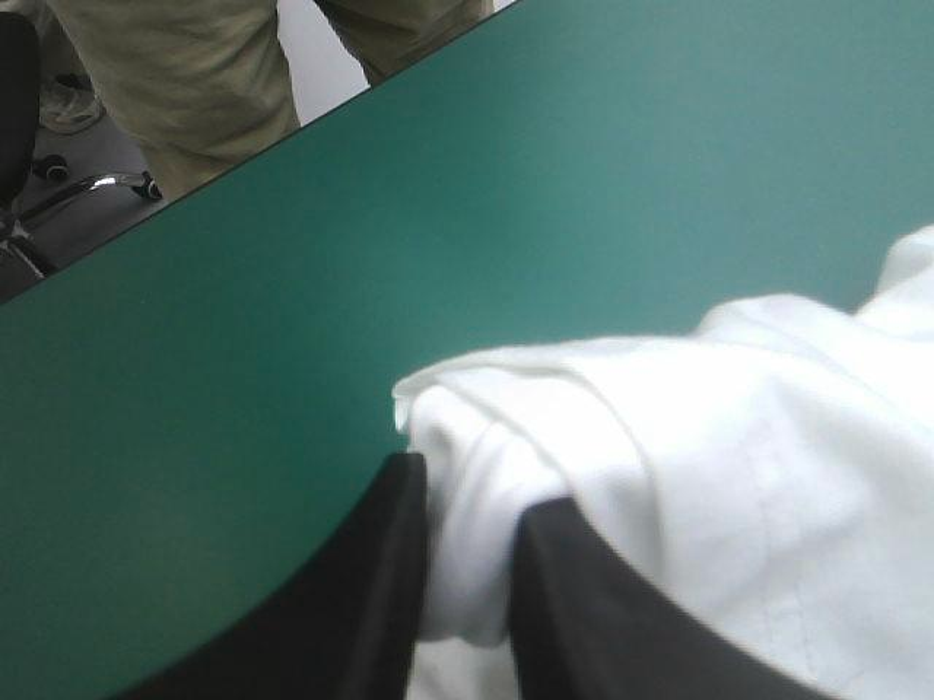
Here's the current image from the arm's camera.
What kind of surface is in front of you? A smooth, plain green tabletop
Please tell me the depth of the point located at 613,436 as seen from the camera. The depth is 106 mm.
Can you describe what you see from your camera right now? I see a piece of white fabric bunched up on a green surface, with the dark tips of my gripper at the bottom of the view. Beyond the edge of the surface, someone in khaki trousers is standing, and part of a wheeled chair is visible at the upper left.
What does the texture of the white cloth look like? It looks soft and wrinkled, with folds and visible seams.
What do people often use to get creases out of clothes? A hot iron or a steamer
